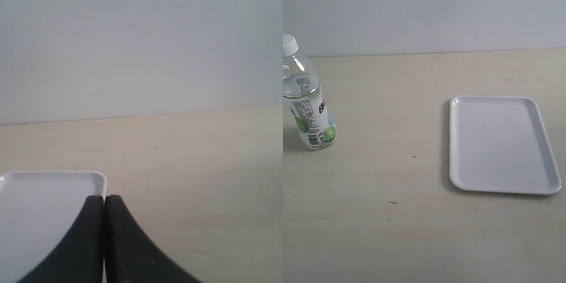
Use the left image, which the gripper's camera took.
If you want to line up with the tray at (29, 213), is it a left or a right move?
left
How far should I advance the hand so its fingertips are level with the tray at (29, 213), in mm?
277 millimeters
